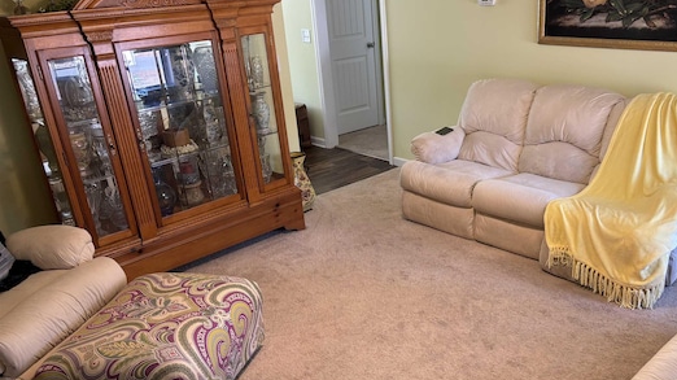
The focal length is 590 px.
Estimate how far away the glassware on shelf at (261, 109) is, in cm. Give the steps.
Edges: (258, 93), (264, 132)
True span ≈ 27.8 cm
Span in pixels = √((264 − 258)² + (132 − 93)²) = 39 px
Distance from the camera = focal length × true span / span in pixels = 590 × 27.8 / 39 = 420.6 cm
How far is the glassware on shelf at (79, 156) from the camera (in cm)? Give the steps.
Edges: (72, 131), (86, 175)
True span ≈ 25.1 cm
Span in pixels = √((86 − 72)² + (175 − 131)²) = 46 px
Distance from the camera = focal length × true span / span in pixels = 590 × 25.1 / 46 = 321.9 cm
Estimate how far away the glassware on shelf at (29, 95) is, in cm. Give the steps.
Edges: (18, 58), (37, 125)
True span ≈ 36.6 cm
Span in pixels = √((37 − 18)² + (125 − 58)²) = 70 px
Distance from the camera = focal length × true span / span in pixels = 590 × 36.6 / 70 = 308.5 cm
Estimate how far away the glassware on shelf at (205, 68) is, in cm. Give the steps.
Edges: (199, 45), (212, 94)
True span ≈ 32.0 cm
Span in pixels = √((212 − 199)² + (94 − 45)²) = 51 px
Distance from the camera = focal length × true span / span in pixels = 590 × 32.0 / 51 = 370.2 cm
